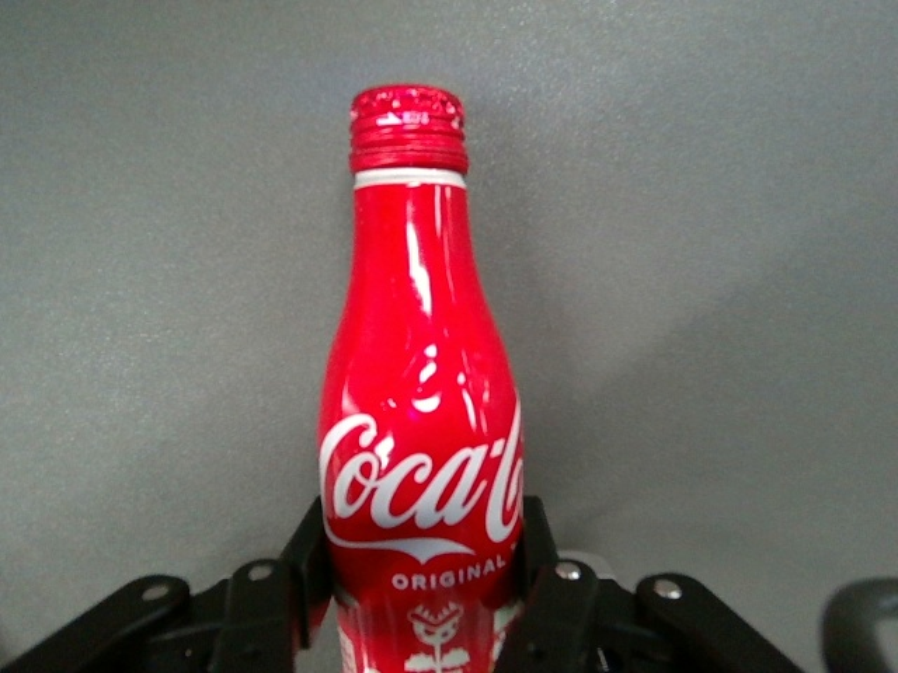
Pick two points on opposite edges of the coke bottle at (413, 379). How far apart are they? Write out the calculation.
Physical size ≈ 4.3 cm
Opposite edges: (324, 379), (511, 379)
Size in the image = 511 - 324 = 187 px
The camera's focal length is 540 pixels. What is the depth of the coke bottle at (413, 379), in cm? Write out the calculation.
Depth = focal length * physical size / size in the image = 540 * 4.3 / 187 = 12.4 cm
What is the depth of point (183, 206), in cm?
15.7
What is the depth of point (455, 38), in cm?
15.3
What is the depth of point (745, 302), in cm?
16.3
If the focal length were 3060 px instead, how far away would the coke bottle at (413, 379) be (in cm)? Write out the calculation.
Depth = focal length * physical size / size in the image = 3060 * 4.3 / 187 = 70.4 cm
